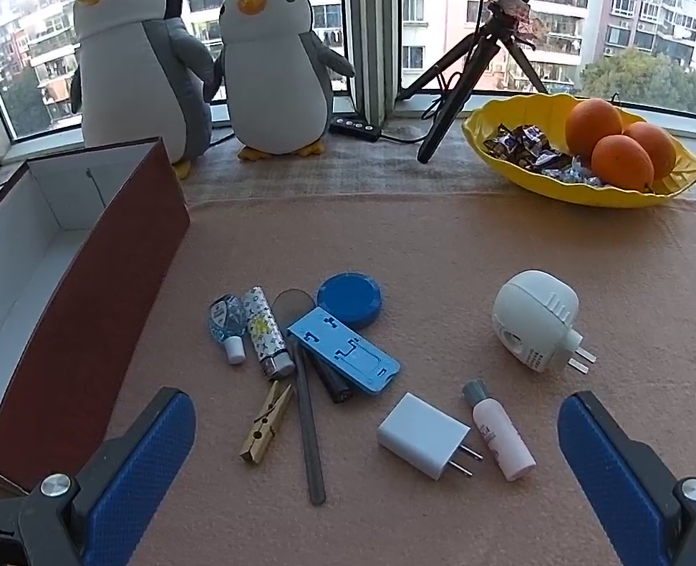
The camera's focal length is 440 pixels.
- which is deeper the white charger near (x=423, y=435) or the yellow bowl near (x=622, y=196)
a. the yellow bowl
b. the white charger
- a
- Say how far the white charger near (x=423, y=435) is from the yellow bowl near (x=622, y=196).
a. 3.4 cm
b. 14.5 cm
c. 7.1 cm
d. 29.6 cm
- d
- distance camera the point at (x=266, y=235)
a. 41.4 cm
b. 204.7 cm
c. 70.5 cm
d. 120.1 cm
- a
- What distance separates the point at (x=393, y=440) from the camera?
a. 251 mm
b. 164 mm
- a
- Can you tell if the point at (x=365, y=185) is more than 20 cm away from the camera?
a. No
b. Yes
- b
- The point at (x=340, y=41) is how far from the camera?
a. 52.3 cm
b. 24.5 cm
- a
